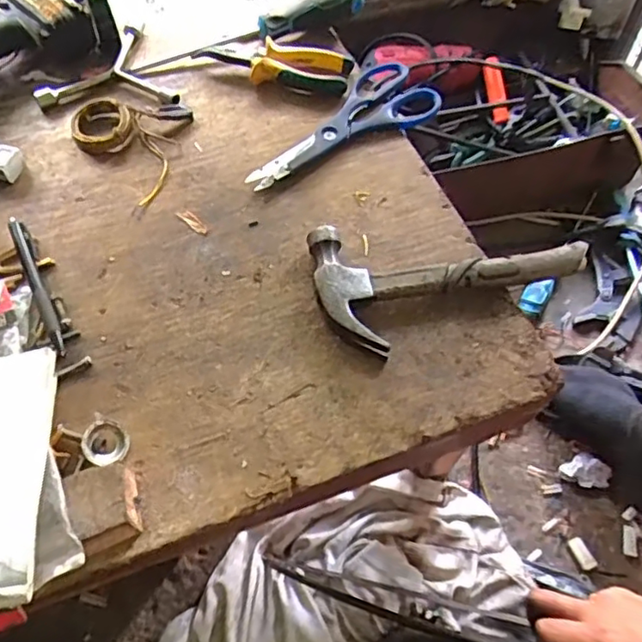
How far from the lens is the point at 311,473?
0.397 m

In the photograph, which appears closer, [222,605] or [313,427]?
[313,427]

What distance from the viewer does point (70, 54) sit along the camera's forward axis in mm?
574

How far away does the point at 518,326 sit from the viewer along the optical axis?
1.482 ft

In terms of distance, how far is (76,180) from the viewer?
0.514 metres

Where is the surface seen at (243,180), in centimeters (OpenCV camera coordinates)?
(-6.8, -12.3, 51.5)

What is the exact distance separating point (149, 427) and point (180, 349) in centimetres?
6.0

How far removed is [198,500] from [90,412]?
0.327 ft

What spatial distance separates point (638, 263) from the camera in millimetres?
841

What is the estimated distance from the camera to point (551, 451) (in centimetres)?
74.2

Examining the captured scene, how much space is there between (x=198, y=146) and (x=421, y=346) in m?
0.272

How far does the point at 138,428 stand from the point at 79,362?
69 mm

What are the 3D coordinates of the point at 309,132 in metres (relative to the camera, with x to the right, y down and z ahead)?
(-0.011, -0.171, 0.536)

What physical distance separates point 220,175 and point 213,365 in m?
0.185

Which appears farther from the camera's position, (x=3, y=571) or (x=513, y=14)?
(x=513, y=14)

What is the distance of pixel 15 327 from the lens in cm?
43.0

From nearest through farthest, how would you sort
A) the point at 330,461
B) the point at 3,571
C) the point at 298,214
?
the point at 3,571 → the point at 330,461 → the point at 298,214

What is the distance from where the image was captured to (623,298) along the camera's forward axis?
0.815 meters

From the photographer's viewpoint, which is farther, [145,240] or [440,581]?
[440,581]

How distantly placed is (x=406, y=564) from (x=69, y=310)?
1.421 feet

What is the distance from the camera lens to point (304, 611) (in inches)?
24.42

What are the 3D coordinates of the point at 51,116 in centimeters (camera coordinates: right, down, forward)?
(-26.1, -19.7, 55.4)

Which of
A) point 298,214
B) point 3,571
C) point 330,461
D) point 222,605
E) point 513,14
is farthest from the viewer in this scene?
point 513,14
